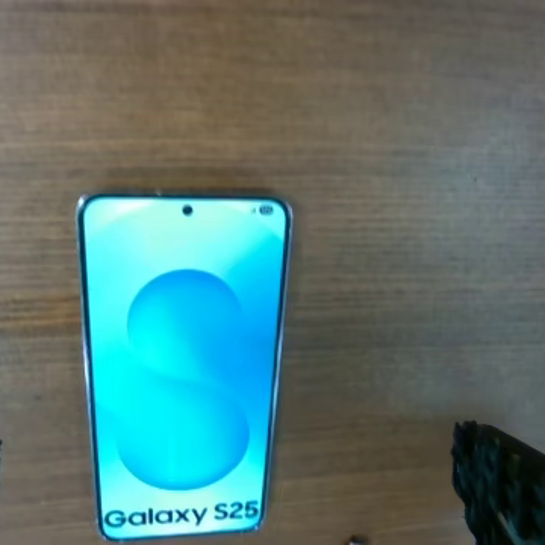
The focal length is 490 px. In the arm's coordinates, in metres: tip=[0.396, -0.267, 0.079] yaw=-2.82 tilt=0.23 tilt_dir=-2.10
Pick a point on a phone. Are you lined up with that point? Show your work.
Phone: at (182, 255)
Where the gripper would land: (193, 299)
Gap right in the image ≈ -0.003 m
Gap up in the image ≈ 0.017 m
Image right, in the arm's axes = (cos(yaw), sin(yaw)) = (cos(-2.82), sin(-2.82)) = (-0.949, -0.316)
Image up, in the arm's axes = (-sin(yaw), cos(yaw)) = (0.316, -0.949)
Move = gap right * image right + gap up * image up = -0.003 * (-0.949, -0.316) + 0.017 * (0.316, -0.949) = (0.008, -0.015) m
New position = tip + move = (0.396, -0.267) + (0.008, -0.015) = (0.404, -0.282) m
Distance to move = sqrt(0.008^2 + (-0.015)^2) = 0.017 m
Lined up (within 0.02 m)? 0.017 < 0.02, so yes
